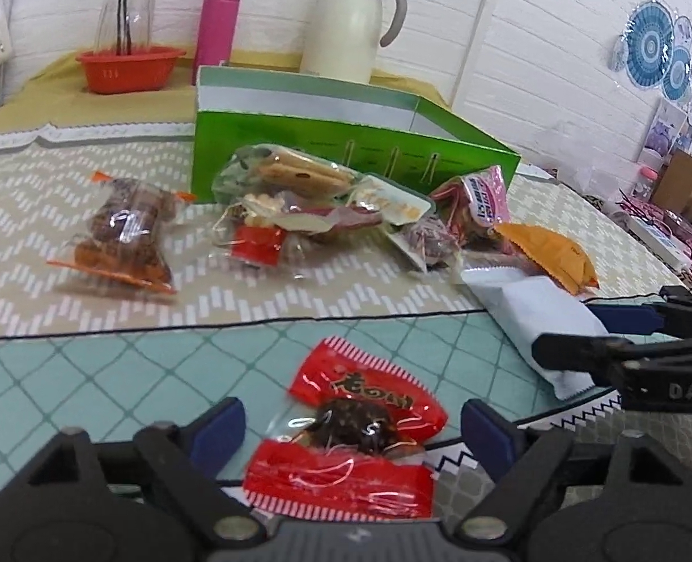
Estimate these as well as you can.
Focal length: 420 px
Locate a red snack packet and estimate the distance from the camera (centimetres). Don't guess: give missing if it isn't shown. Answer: (361, 425), 15.3 centimetres
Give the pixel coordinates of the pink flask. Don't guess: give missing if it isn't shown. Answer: (216, 28)
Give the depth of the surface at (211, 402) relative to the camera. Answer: 16.1 centimetres
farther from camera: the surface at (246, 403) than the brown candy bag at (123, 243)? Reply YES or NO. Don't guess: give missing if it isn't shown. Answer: NO
